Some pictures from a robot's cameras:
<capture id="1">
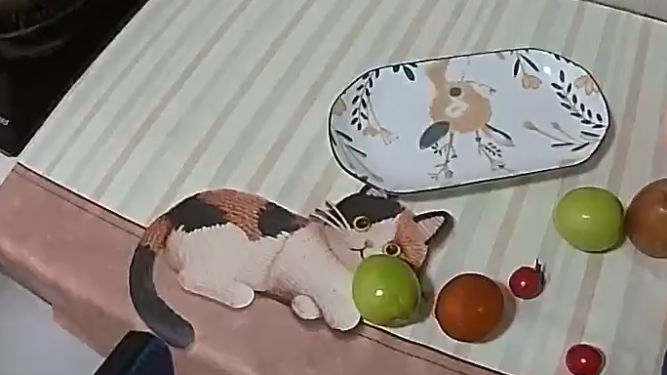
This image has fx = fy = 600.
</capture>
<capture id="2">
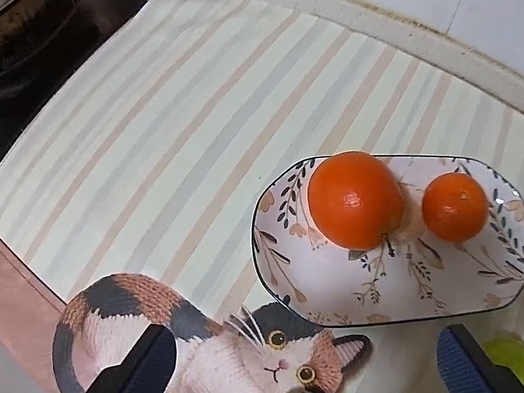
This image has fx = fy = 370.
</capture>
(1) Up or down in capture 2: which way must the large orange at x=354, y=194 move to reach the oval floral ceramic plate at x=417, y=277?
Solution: down
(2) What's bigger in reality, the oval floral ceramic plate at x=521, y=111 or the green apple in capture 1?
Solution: oval floral ceramic plate
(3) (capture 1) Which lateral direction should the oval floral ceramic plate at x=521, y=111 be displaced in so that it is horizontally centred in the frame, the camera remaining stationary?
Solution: left
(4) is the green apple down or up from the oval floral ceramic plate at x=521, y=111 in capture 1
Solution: down
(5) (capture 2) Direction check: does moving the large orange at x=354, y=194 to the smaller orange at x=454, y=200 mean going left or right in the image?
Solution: right
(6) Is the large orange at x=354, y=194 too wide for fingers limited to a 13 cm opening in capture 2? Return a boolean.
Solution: False
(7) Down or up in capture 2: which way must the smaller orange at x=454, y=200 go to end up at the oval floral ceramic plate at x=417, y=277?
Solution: down
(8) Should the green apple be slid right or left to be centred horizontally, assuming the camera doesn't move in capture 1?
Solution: left
